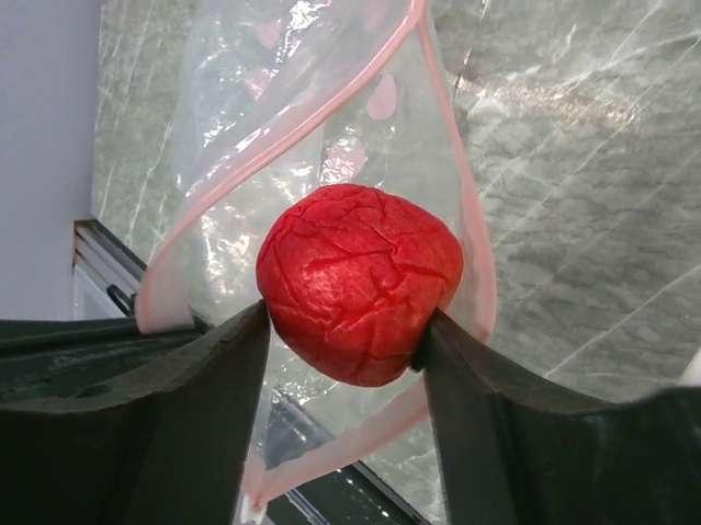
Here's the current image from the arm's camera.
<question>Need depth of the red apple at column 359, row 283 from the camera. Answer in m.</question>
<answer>0.121 meters</answer>
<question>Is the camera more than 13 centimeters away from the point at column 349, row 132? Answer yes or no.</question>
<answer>yes</answer>
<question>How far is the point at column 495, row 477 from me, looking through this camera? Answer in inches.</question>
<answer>2.6 inches</answer>
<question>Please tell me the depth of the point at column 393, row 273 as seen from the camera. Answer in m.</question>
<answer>0.123 meters</answer>
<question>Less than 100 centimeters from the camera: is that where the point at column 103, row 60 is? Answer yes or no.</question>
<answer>yes</answer>
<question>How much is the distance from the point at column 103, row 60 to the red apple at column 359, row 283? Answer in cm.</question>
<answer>59.3 centimeters</answer>
